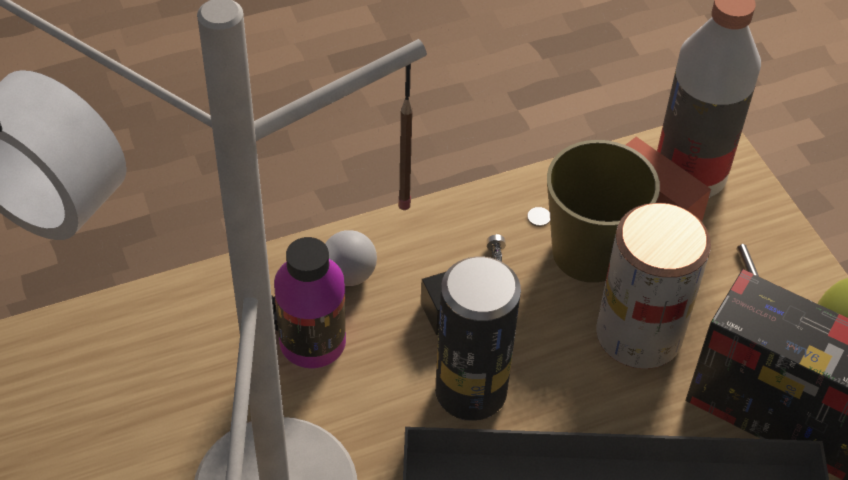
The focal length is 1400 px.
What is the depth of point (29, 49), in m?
2.287
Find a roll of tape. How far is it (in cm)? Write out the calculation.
Location: (58, 153)
Opposite edges: (62, 239), (63, 85)
Span in pixels = √((63 - 62)² + (239 - 85)²) = 154 px
Actual span ≈ 9.7 cm
Depth = focal length · actual span / span in pixels = 1400 · 9.7 / 154 = 88.2 cm
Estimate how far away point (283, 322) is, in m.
1.013
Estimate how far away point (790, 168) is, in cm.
216.7
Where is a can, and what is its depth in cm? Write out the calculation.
Location: (476, 337)
Opposite edges: (438, 336), (513, 341)
Span in pixels = √((513 - 438)² + (341 - 336)²) = 75 px
Actual span ≈ 5.1 cm
Depth = focal length · actual span / span in pixels = 1400 · 5.1 / 75 = 95.2 cm
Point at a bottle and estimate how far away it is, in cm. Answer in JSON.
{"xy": [310, 305], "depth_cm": 98.6}
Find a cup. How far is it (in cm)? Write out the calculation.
Location: (596, 195)
Opposite edges: (554, 259), (626, 146)
Span in pixels = √((626 - 554)² + (259 - 146)²) = 134 px
Actual span ≈ 10.4 cm
Depth = focal length · actual span / span in pixels = 1400 · 10.4 / 134 = 108.7 cm
